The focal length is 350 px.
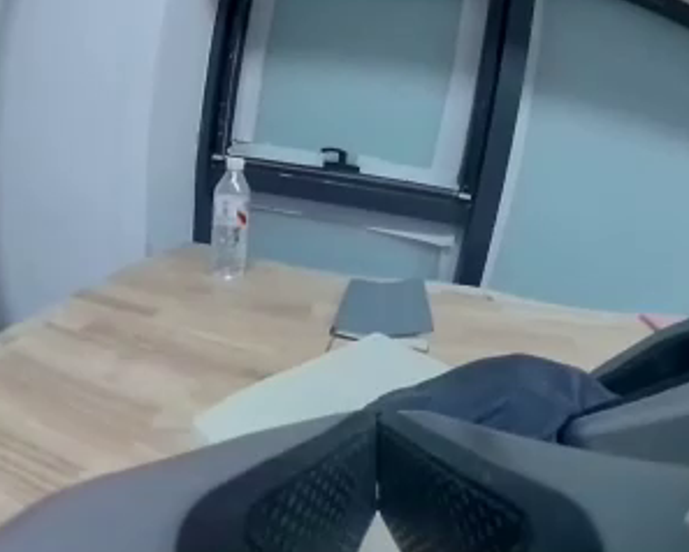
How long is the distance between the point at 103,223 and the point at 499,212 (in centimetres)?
123.0

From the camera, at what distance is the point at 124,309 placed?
1.653 ft

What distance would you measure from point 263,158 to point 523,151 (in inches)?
33.89

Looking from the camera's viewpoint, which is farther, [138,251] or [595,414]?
[138,251]

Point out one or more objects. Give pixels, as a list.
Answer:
- board (295,395)

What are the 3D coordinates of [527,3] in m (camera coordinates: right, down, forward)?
(0.537, -0.807, 0.778)

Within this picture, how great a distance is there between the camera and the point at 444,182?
108.4 cm

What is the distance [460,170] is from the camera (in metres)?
1.05

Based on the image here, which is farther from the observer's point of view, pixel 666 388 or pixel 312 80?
pixel 312 80

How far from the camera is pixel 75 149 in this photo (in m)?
0.87

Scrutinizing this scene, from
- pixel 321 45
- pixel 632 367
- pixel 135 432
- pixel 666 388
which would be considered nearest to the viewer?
pixel 666 388

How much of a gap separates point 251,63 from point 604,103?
1207 mm

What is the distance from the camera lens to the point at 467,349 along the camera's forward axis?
0.53 metres

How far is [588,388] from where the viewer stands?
0.472ft

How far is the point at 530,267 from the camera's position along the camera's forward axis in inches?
44.29

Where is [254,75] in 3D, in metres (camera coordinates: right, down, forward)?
(-0.314, -0.666, 1.054)

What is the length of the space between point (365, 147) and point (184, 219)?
2.075ft

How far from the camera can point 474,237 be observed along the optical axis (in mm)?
1028
